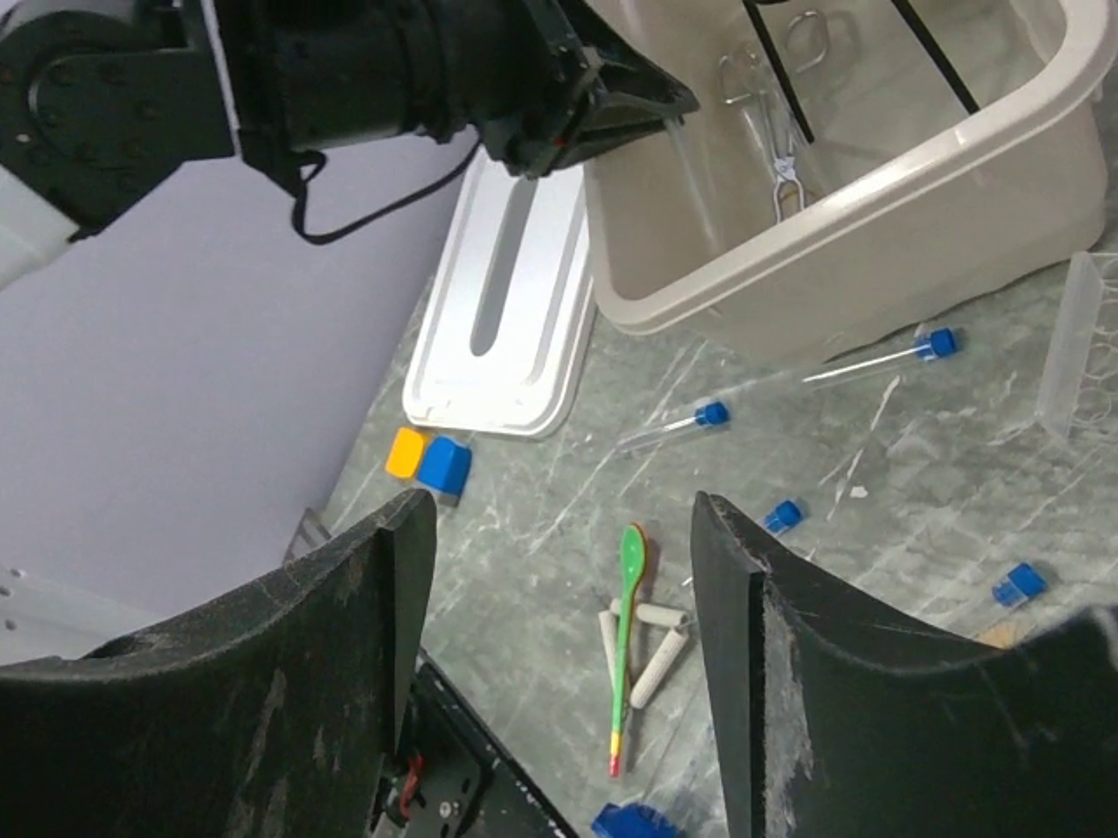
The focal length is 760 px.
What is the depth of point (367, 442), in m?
0.755
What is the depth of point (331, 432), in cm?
77.1
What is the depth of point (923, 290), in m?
0.350
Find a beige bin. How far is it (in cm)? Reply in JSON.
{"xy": [956, 196], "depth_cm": 27.6}
